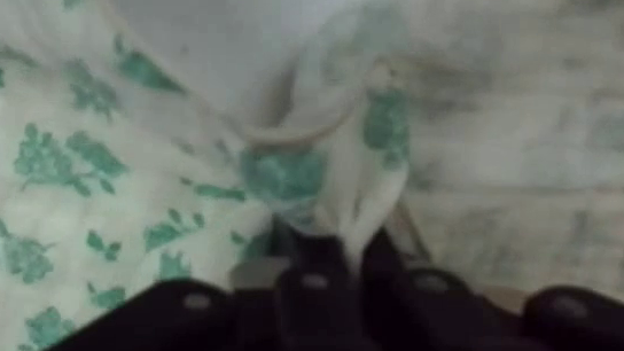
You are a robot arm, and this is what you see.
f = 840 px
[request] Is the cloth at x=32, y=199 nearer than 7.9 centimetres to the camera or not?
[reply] No.
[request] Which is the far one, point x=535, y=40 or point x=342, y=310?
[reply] Point x=535, y=40.
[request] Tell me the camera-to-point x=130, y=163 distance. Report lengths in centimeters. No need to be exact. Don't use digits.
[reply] Seventeen centimetres.
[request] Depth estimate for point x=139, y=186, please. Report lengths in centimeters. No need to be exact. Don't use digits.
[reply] Seventeen centimetres.
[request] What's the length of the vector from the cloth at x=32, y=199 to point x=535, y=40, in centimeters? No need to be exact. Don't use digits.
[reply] Eleven centimetres.
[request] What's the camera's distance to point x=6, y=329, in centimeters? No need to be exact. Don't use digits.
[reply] Nineteen centimetres.
